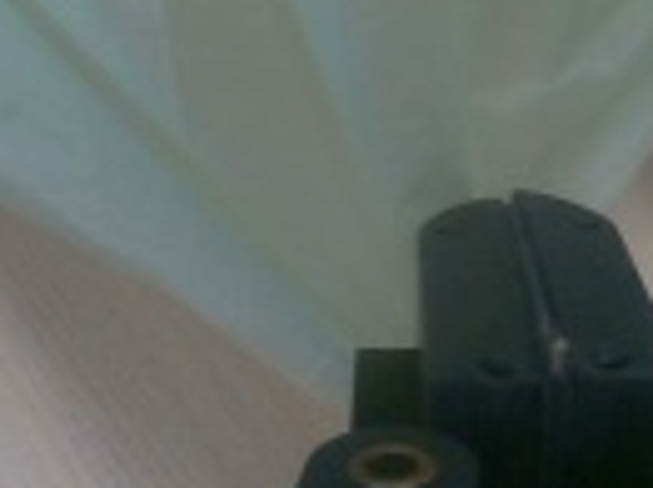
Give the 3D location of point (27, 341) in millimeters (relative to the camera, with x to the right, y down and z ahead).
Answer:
(-62, 20, 233)

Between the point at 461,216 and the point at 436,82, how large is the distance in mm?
15

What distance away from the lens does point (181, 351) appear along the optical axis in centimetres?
22.4

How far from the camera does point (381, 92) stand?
0.12 m

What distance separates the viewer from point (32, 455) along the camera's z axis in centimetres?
22.6

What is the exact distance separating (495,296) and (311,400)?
0.12m

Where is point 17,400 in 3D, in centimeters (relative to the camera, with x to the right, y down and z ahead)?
(-6.3, 3.2, 23.0)

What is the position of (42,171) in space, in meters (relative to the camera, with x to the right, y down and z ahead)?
(-0.030, -0.008, 0.119)

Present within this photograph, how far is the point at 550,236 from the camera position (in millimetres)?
109

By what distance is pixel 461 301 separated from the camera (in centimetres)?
9.2

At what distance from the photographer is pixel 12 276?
0.781 ft

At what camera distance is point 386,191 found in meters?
0.13

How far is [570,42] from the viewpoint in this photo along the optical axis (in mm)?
129

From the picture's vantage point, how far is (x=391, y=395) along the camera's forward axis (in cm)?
9.0
